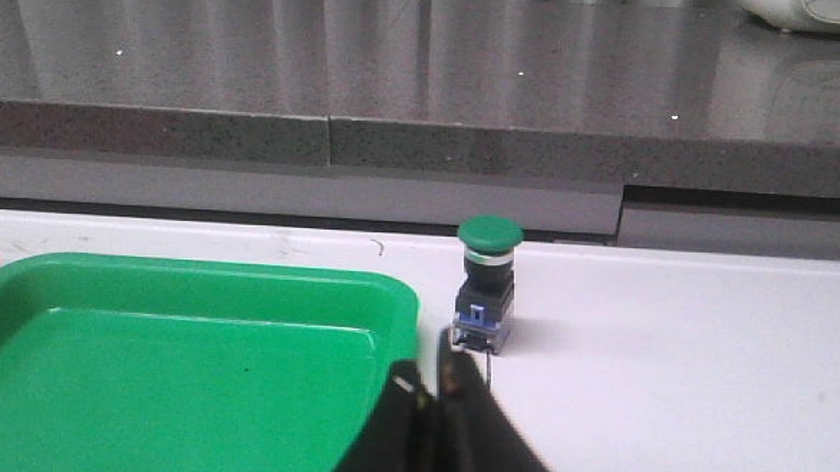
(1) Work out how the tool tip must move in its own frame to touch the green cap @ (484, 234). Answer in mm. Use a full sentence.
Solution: The hand-frame displacement from the fingertips to the green cap @ (484, 234) is 32 millimeters right, 80 millimeters down and 278 millimeters forward.
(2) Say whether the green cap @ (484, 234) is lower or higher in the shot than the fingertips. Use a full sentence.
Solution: In the shot, the green cap @ (484, 234) appears higher than the fingertips.
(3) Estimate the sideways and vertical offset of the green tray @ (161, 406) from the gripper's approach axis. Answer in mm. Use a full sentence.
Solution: To center the green tray @ (161, 406) on the tool axis, the gripper moves 139 millimeters left and 151 millimeters down.
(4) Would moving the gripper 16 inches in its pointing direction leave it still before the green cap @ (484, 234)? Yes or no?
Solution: No
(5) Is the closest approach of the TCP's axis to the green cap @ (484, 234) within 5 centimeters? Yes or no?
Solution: No
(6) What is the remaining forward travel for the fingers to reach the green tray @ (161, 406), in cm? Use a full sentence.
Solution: Measured along the approach axis, the fingertips are short of the green tray @ (161, 406) by 21.3 centimeters.
